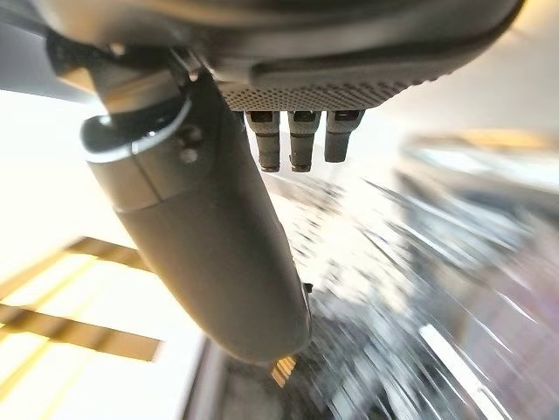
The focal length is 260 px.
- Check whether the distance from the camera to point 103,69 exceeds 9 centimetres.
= no
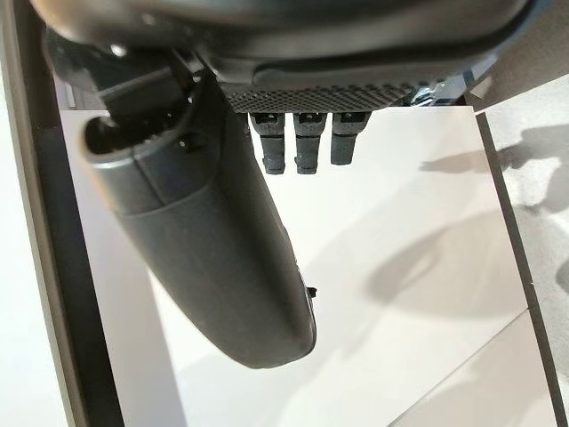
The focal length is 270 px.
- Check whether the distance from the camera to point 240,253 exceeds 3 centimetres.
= yes
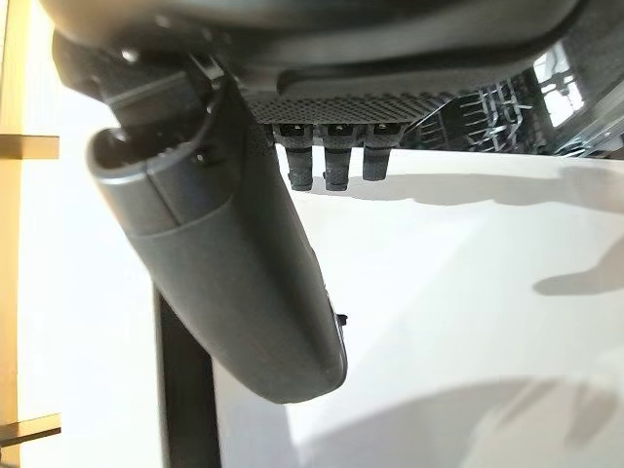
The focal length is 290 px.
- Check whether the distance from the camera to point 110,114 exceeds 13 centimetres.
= yes
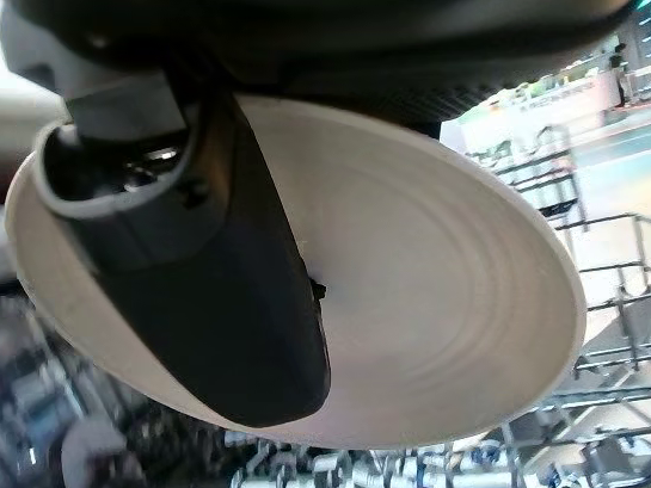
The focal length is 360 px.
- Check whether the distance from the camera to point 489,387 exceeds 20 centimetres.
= no
